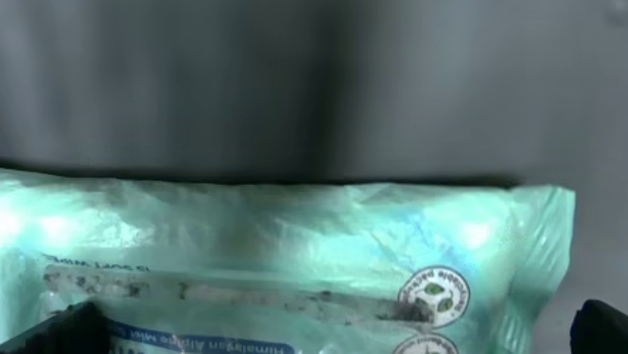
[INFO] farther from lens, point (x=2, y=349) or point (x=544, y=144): point (x=544, y=144)
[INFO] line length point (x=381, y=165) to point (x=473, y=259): 2.9cm
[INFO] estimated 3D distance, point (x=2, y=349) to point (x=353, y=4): 8.4cm
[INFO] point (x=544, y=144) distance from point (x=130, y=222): 9.1cm
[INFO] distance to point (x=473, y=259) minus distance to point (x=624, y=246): -2.6cm
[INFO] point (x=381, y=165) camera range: 10.5cm
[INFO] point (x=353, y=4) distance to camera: 8.9cm
